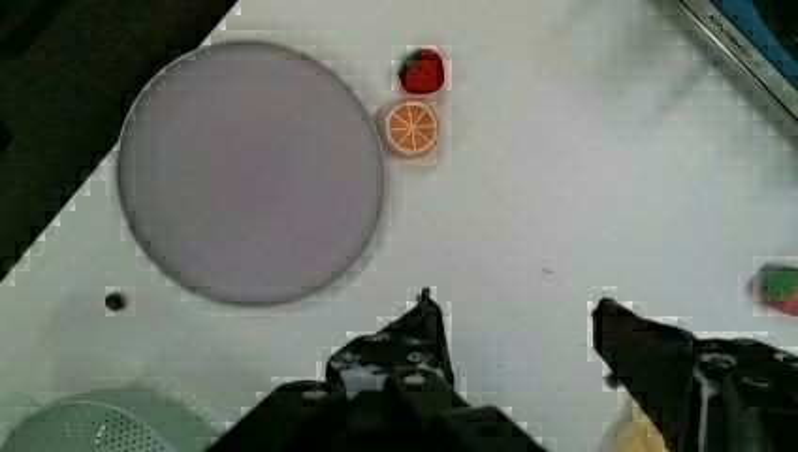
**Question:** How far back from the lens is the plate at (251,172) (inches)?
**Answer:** 20.0 inches from the camera.

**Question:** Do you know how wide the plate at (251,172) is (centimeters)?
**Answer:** Approximately 23.0 centimeters.

